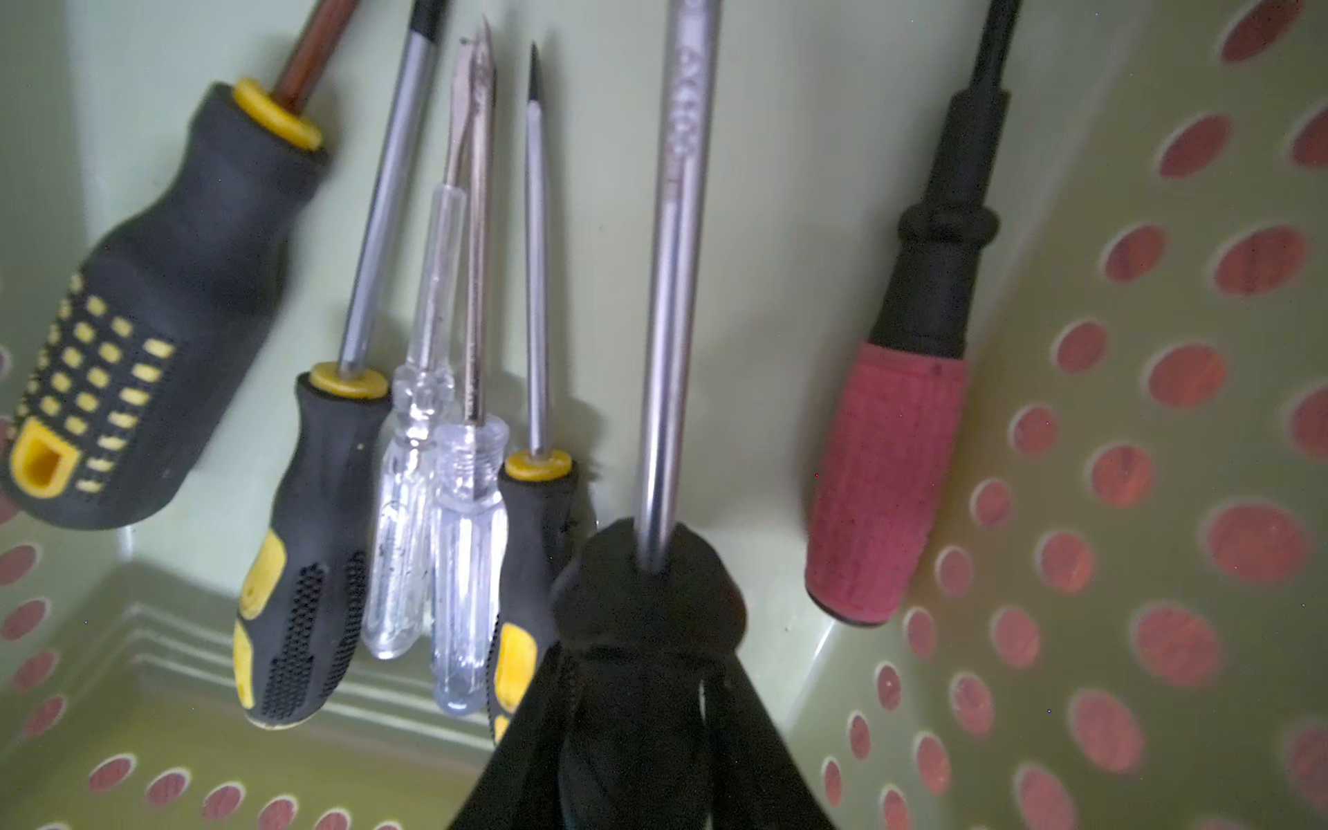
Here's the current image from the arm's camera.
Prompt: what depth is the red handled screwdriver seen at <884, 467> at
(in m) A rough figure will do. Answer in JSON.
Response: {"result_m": 0.09}

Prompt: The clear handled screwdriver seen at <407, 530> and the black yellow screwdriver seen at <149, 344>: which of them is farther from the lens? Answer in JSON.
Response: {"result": "clear handled screwdriver"}

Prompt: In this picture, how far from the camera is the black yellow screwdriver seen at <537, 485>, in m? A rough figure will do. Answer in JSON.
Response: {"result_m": 0.10}

